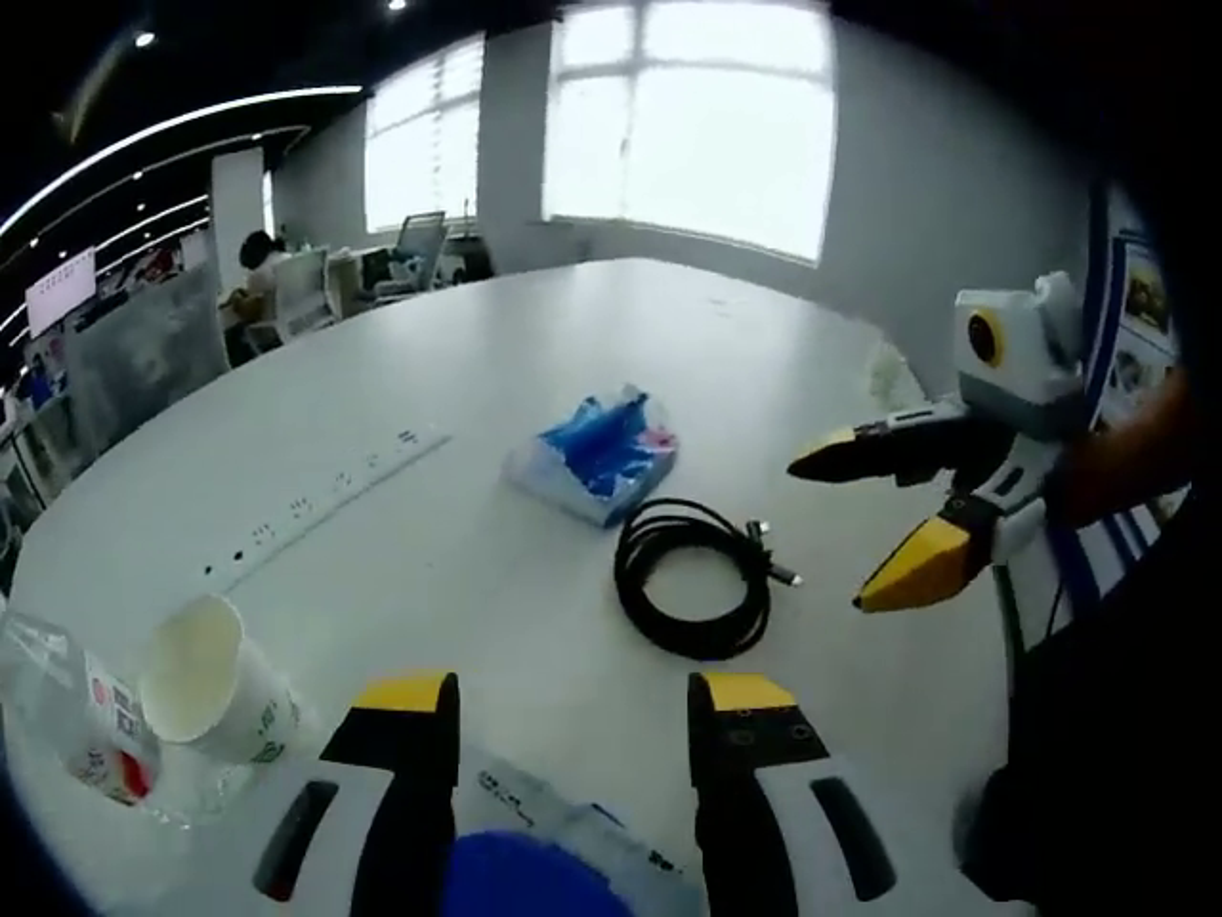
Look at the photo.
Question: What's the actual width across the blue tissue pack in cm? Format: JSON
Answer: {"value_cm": 8.5}

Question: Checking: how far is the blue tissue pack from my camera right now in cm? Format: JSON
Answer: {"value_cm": 31.4}

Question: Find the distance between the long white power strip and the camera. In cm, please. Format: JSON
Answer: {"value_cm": 29.5}

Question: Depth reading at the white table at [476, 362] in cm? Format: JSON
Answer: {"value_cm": 49.4}

